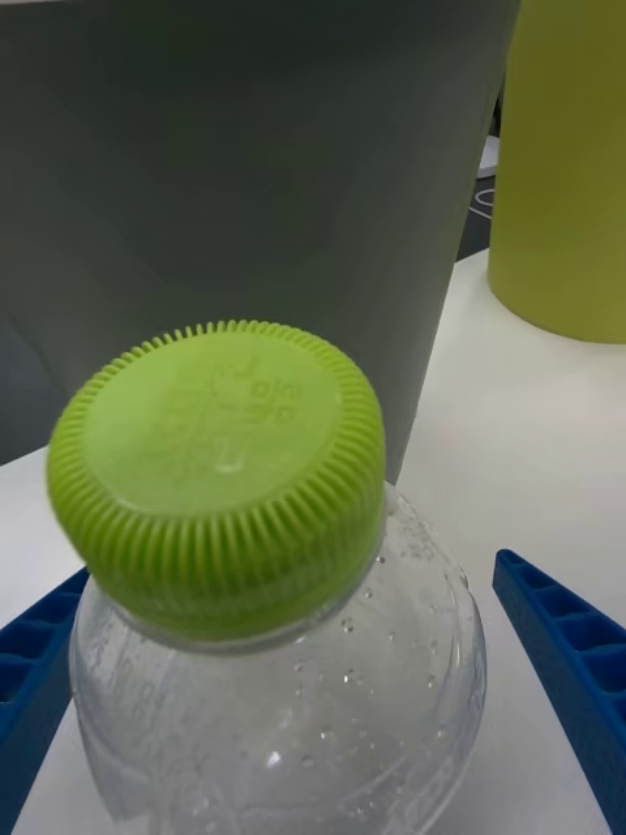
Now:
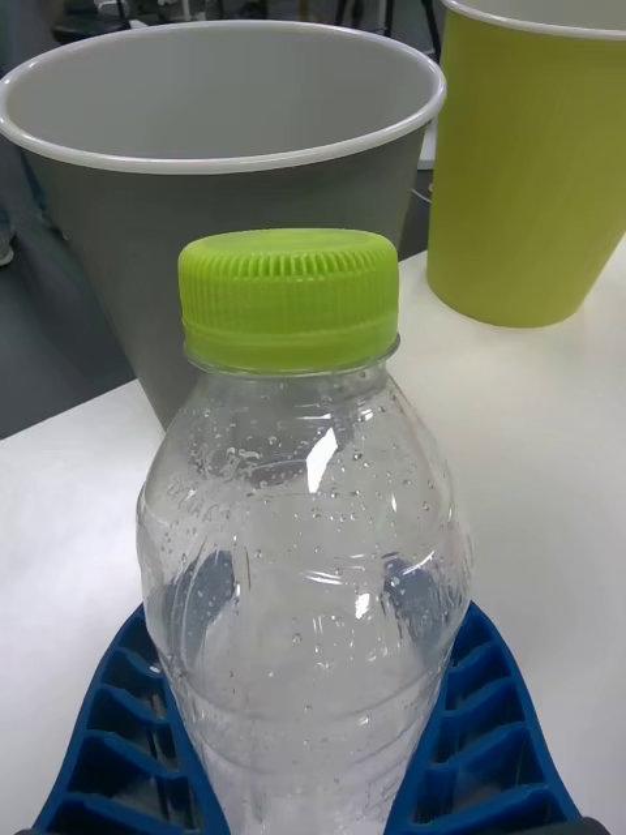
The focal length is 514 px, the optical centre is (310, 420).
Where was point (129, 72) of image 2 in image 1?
out of view
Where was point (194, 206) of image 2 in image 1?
[63, 107]
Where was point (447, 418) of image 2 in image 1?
[527, 469]
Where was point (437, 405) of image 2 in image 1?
[511, 450]
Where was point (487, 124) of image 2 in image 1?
[586, 56]
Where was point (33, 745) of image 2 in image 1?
out of view
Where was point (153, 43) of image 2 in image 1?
out of view
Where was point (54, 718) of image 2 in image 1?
out of view
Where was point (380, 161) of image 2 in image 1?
[446, 15]
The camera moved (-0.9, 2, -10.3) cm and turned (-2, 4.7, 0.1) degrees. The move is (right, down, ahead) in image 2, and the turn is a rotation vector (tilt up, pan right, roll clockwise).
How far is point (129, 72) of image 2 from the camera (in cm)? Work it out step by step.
Match in image 1: out of view, so can't triangulate
Depth by eye ≈ 30.2 cm
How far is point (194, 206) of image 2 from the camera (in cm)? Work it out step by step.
Match in image 1: (63, 107)
Lens distortion: small
Without the rotation = (63, 107) rotated by (2, -4.7, -0.1) degrees = (2, 67)
Disparity in x = 2 − 194 = -192 px
Pixels from centre = 2 − 310 = -308 px
Depth = (focal length × move right − pixels from centre × move ahead) / disparity = (514 × (-0.9) − (-308) × (-10.3)) / (-192) = (-462.6 − 3172.4) / (-192) = -3635 / (-192) = 18.9 cm
